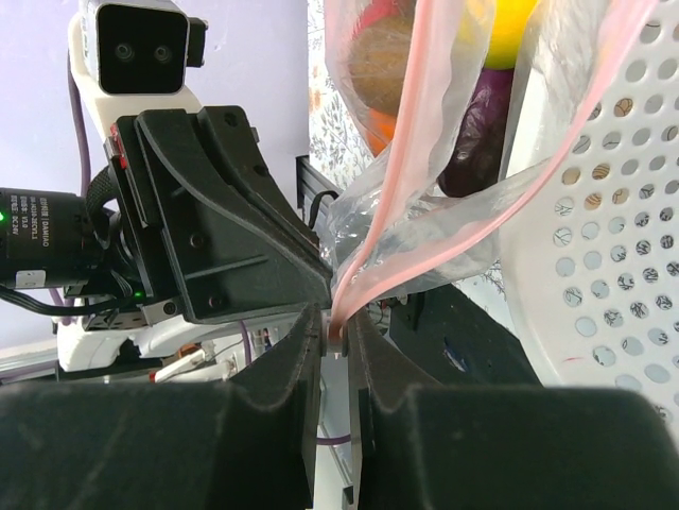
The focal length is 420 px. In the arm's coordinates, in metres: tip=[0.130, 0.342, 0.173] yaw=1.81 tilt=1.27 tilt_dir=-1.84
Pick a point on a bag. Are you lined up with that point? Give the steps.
Bag: at (397, 238)
Spot straight below the gripper: (335, 313)
Gap right in the image ≈ -0.005 m, ignoring height (the point only appears right of the landing spot because of the viewpoint)
Gap up in the image ≈ 0.024 m
Image right, in the arm's axes = (cos(yaw), sin(yaw)) = (cos(1.81), sin(1.81)) = (-0.237, 0.972)
Image up, in the arm's axes = (-sin(yaw), cos(yaw)) = (-0.972, -0.237)
Move = gap right × image right + gap up × image up = -0.005 × (-0.237, 0.972) + 0.024 × (-0.972, -0.237) = (-0.022, -0.011) m
New position = tip + move = (0.130, 0.342) + (-0.022, -0.011) = (0.108, 0.331) m
Length of the move = √((-0.022)² + (-0.011)²) = 0.025 m
Lined up (within 0.02 m)? 0.025 ≥ 0.02, so no
